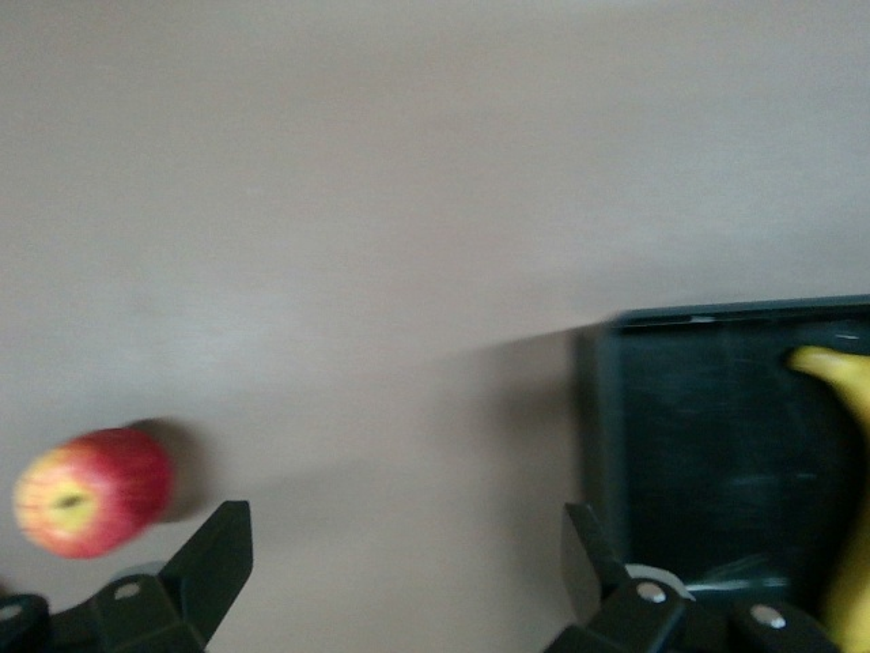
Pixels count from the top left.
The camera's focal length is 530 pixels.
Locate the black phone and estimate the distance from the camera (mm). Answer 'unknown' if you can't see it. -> unknown
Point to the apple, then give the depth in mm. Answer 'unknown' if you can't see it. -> <93, 494>, 290 mm
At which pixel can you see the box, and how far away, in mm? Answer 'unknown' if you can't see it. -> <605, 408>, 345 mm
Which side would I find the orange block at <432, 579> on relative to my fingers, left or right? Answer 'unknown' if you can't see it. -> unknown
